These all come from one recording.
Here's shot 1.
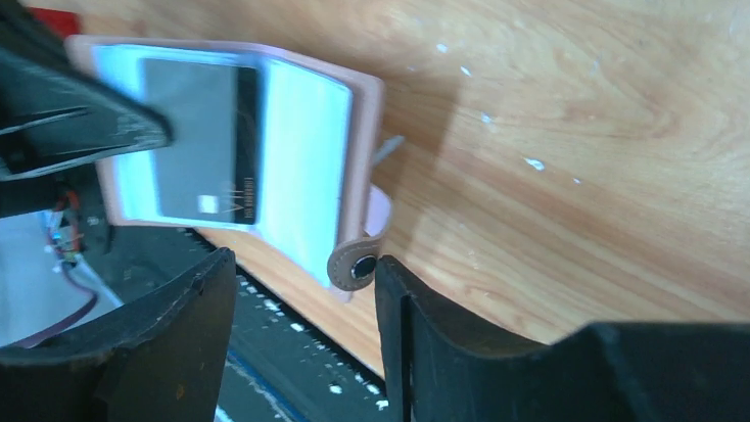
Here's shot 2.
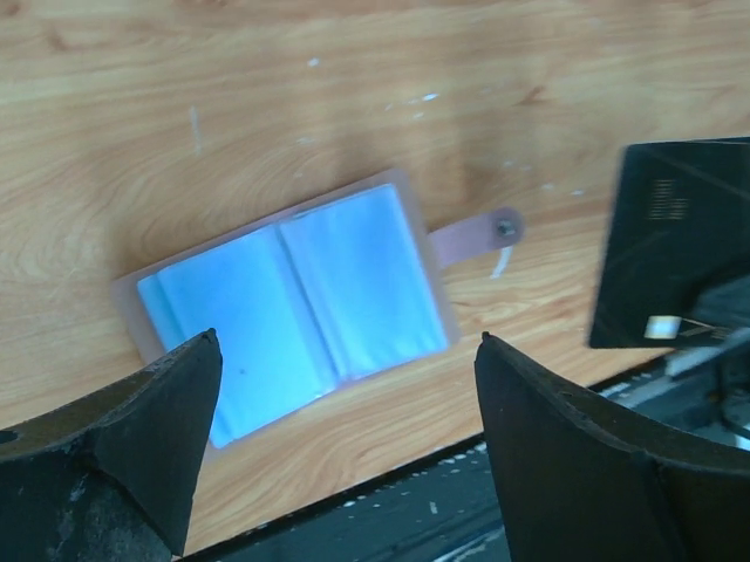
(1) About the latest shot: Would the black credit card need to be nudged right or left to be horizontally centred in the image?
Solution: Left
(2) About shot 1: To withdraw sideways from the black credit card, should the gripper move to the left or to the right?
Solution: Right
